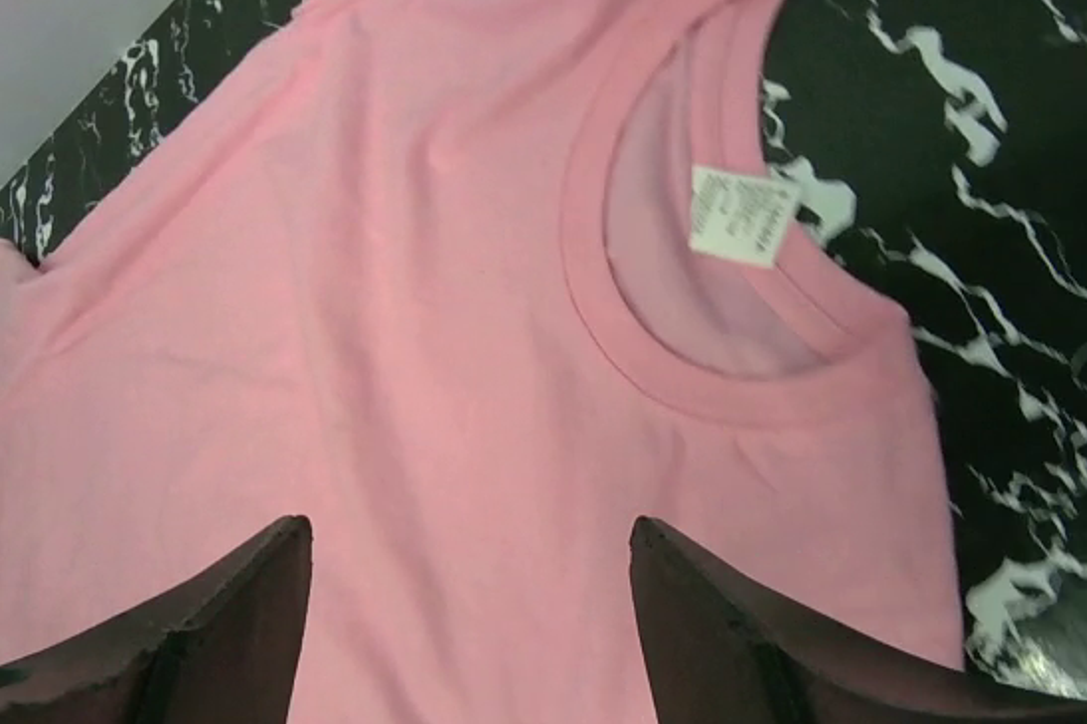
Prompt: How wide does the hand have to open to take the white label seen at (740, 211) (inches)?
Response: About 1.4in

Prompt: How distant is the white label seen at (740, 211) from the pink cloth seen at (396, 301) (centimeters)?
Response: About 15.8cm

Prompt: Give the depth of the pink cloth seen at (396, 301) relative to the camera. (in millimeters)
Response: About 363mm

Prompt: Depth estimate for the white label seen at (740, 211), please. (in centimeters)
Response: About 27.5cm

